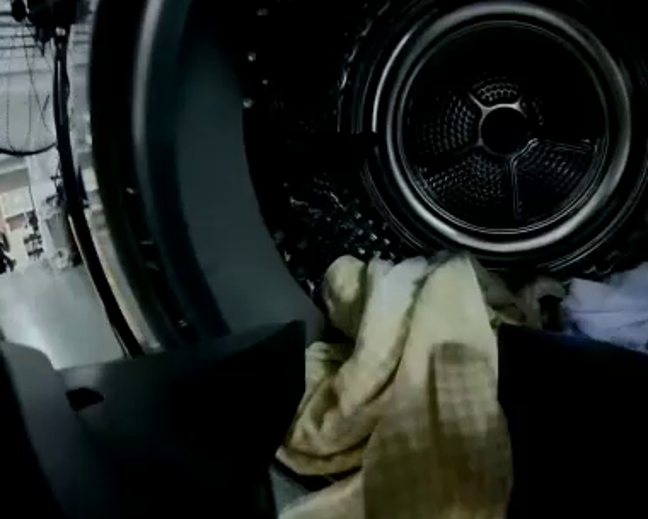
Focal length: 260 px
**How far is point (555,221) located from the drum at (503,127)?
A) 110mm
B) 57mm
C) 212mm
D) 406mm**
C

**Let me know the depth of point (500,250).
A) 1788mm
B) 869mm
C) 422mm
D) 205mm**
C

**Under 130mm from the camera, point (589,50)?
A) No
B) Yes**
A

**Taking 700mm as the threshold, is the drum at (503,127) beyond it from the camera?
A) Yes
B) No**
B

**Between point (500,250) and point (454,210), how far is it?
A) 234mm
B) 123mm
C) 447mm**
B

